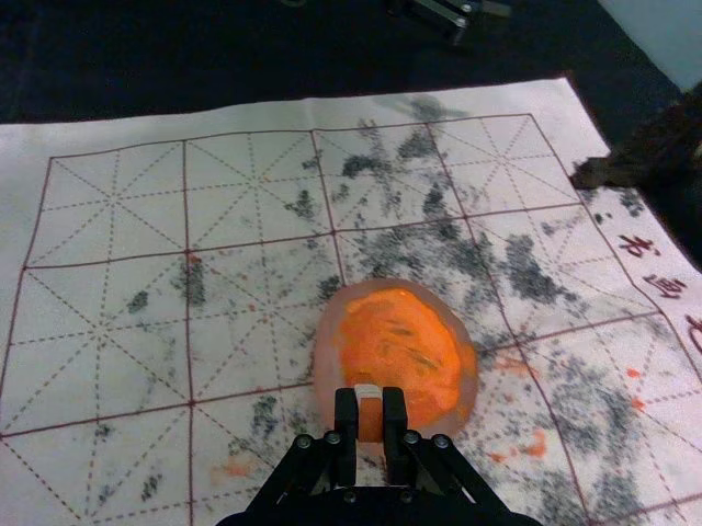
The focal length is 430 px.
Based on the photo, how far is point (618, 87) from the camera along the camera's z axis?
0.40 m

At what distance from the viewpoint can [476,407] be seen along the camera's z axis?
0.24 metres

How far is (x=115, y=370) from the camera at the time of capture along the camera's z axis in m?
0.24

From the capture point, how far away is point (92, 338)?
250 millimetres

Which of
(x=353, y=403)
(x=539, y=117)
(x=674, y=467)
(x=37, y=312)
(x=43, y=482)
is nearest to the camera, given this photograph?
(x=353, y=403)

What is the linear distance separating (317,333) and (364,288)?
0.04 metres

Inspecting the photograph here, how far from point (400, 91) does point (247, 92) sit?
0.435ft

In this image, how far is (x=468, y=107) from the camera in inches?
14.74

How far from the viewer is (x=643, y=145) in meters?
0.30

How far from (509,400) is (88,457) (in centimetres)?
22.9

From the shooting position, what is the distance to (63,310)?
0.846 feet

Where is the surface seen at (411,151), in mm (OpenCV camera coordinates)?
(51, -89, 344)

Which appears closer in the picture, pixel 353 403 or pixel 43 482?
pixel 353 403

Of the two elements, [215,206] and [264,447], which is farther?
[215,206]

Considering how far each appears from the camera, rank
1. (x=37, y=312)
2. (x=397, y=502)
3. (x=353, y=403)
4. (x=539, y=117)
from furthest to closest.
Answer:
1. (x=539, y=117)
2. (x=37, y=312)
3. (x=353, y=403)
4. (x=397, y=502)

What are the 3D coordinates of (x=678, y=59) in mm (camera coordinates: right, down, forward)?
(312, -193, 405)

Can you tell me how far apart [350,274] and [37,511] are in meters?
0.20

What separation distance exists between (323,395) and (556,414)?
132mm

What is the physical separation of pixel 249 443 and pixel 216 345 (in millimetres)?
59

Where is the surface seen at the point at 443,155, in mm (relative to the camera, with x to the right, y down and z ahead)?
(76, -87, 345)

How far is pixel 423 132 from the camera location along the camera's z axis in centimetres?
35.6

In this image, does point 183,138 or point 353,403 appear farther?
point 183,138

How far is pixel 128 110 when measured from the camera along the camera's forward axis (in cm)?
34.5
